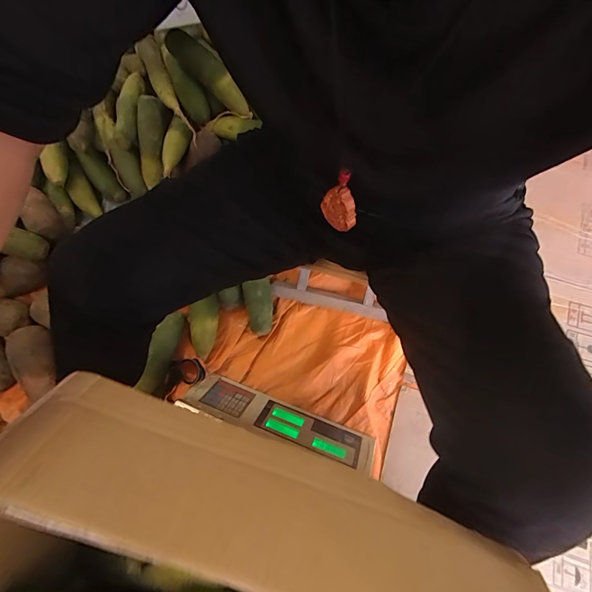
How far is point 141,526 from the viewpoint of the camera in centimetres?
19.3

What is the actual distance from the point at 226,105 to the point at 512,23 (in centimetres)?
76.1

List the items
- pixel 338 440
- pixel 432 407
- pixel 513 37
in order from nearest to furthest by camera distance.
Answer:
1. pixel 513 37
2. pixel 432 407
3. pixel 338 440

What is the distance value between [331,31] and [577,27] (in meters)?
0.116

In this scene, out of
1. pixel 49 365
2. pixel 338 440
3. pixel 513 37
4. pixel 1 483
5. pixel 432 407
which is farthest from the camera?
pixel 49 365

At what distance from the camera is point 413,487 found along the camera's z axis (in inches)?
23.78

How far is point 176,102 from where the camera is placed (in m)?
0.814

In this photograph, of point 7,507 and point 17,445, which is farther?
point 17,445

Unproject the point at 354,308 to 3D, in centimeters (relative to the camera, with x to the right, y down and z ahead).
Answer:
(12.1, 2.6, 74.2)

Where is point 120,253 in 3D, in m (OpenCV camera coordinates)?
(-0.201, -0.049, 0.410)

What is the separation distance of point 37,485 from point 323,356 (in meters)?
0.541

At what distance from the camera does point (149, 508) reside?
201mm

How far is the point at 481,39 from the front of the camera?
173 mm

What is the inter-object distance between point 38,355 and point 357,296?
25.12 inches

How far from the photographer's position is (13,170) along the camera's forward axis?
0.766 feet

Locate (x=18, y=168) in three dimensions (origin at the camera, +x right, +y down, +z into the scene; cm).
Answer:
(-18.3, -8.4, 23.6)

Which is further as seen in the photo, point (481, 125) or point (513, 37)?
point (481, 125)

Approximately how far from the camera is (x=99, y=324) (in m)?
0.408

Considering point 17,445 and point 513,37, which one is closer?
point 513,37

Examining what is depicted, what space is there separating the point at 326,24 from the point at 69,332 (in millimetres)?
389

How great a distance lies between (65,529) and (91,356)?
0.260 metres

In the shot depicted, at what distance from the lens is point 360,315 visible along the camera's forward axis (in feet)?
2.448

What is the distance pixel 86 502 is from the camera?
19.7cm
